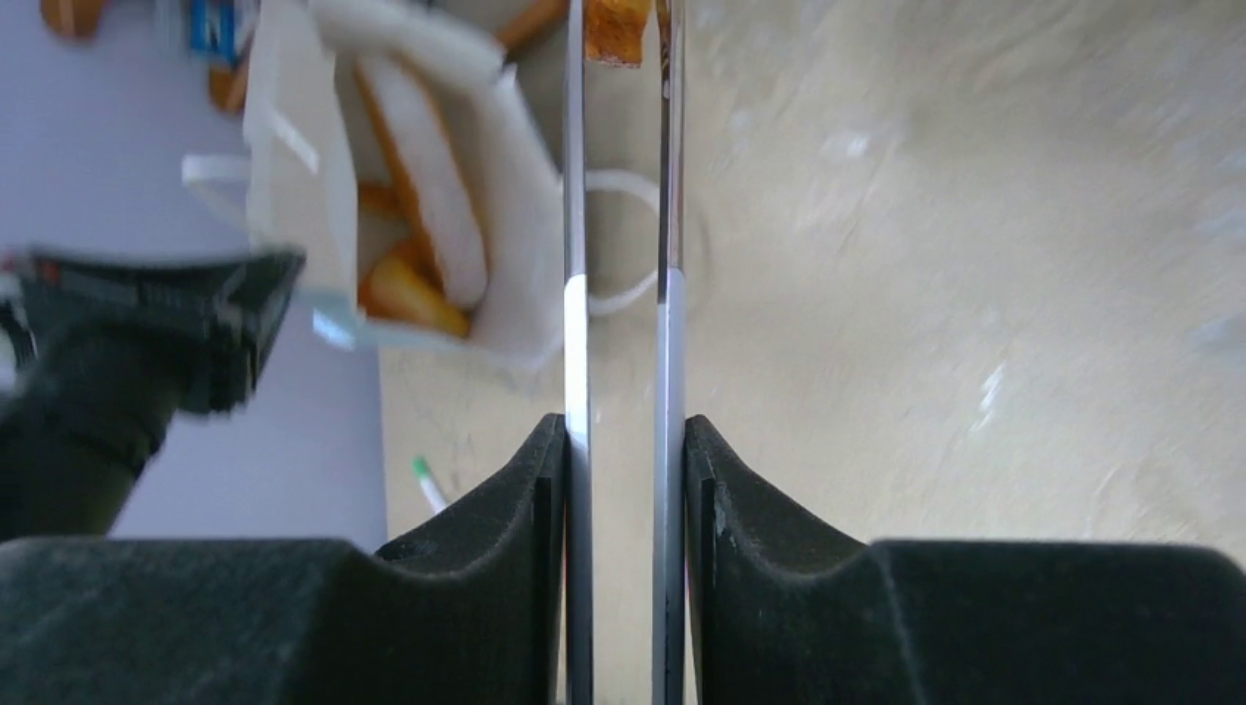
(1) Which way, left or right, is the correct direction to pan the camera to centre the bag @ (300, 179)?
Solution: Left
(2) If an object at the centre and the bag @ (300, 179) were listed from right to left, would the bag @ (300, 179) be listed before or after the centre object?
Solution: After
